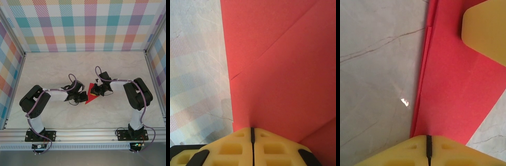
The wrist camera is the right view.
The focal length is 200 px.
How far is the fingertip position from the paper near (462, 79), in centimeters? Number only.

3.5

